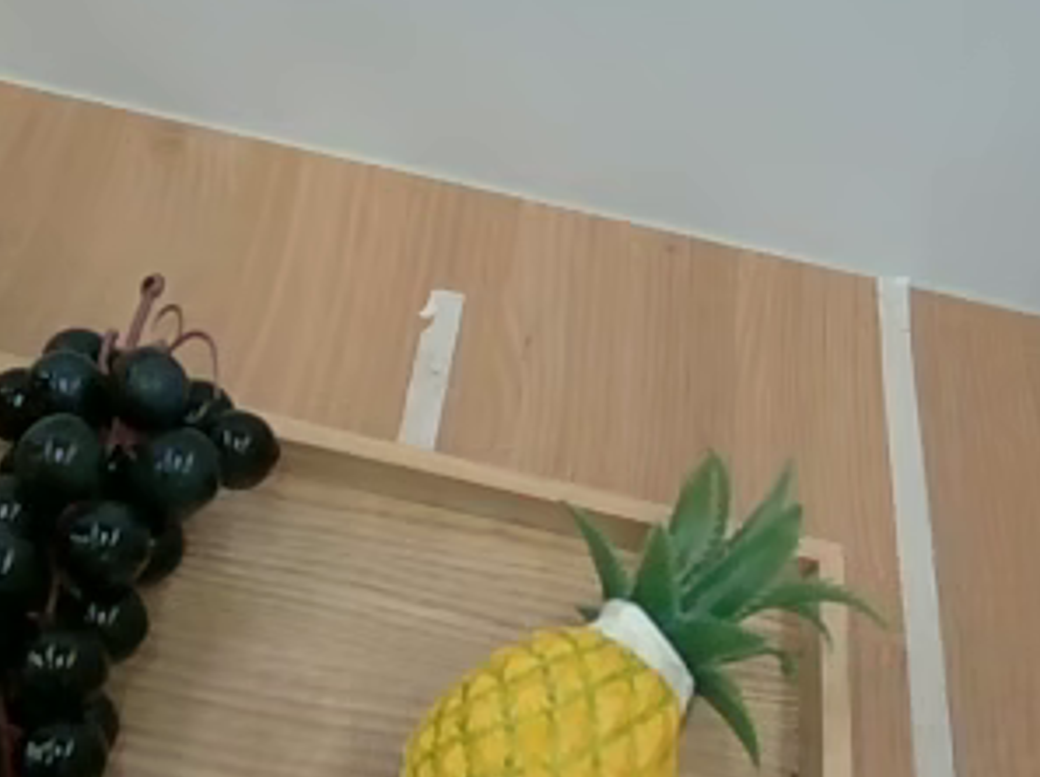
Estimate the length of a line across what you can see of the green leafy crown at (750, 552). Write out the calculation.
Actual span ~ 4.5 cm
Edge pixels: (662, 634), (799, 509)
Apparent span = sqrt((799 - 662)**2 + (634 - 509)**2) = 185 px
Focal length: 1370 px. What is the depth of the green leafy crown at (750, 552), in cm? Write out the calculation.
Depth = focal length * actual span / apparent span = 1370 * 4.5 / 185 = 33.3 cm
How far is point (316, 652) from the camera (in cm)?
37.2
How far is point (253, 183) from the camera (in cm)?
49.4
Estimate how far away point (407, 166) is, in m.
0.512
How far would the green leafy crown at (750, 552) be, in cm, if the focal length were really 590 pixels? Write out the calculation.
Depth = focal length * actual span / apparent span = 590 * 4.5 / 185 = 14.4 cm
